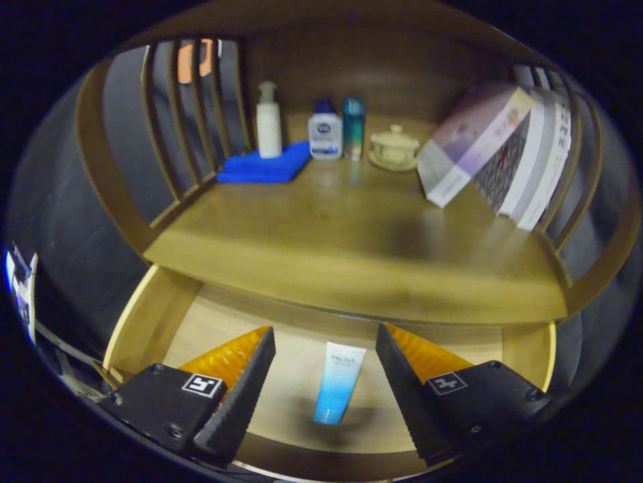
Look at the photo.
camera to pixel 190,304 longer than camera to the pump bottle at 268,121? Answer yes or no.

no

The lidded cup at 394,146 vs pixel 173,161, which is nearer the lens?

pixel 173,161

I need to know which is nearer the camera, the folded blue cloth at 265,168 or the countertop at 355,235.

the countertop

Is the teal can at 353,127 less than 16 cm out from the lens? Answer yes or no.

no

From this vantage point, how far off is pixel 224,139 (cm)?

32.2 cm

